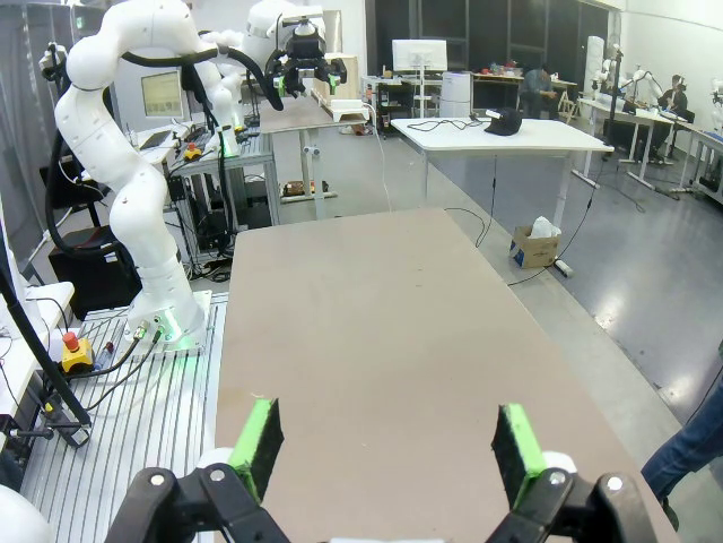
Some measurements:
Prompt: How far are point <351, 440> and point <116, 106> from each other?
[A] 5.80 meters
[B] 3.61 meters
Response: [A]

Prompt: Tell me how far it is between point <46, 118> and point <508, 233>.
[A] 9.82 meters
[B] 2.12 meters
[C] 4.56 meters
Response: [C]

Prompt: what's the real distance point <55, 48> to point <145, 359>
[A] 1.93 meters
[B] 3.44 meters
[C] 10.95 meters
[D] 6.14 meters
Response: [A]

